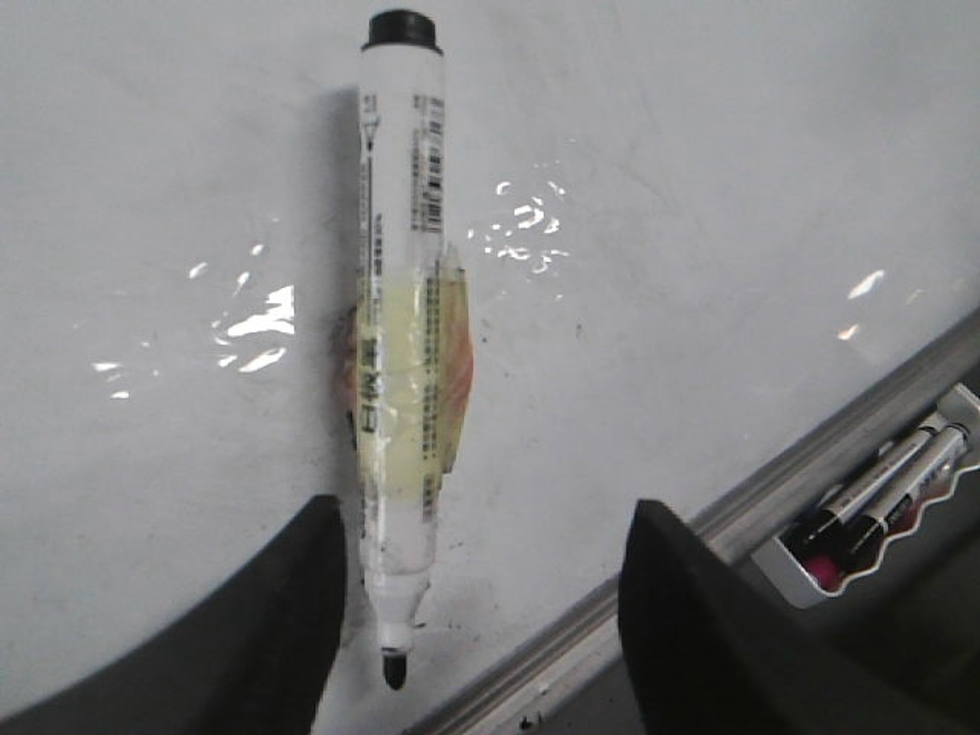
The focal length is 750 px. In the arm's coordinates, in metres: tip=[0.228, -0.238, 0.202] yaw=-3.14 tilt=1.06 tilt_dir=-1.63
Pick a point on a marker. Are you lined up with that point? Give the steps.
Marker: at (401, 307)
Going straight down, the gripper lands at: (444, 671)
Offset right in the picture ≈ -0.017 m
Offset up in the picture ≈ 0.043 m
Picture right, in the arm's axes = (cos(yaw), sin(yaw)) = (cos(-3.14), sin(-3.14)) = (-1.000, -0.002)
Picture up, in the arm's axes = (-sin(yaw), cos(yaw)) = (0.002, -1.000)
Move = offset right * picture right + offset up * picture up = -0.017 * (-1.000, -0.002) + 0.043 * (0.002, -1.000) = (0.017, -0.043) m
Goal = tip + move = (0.228, -0.238) + (0.017, -0.043) = (0.245, -0.281) m
Length of the move = sqrt(0.017^2 + (-0.043)^2) = 0.046 m
Lined up (within 0.02 m)? 0.046 >= 0.02, so no
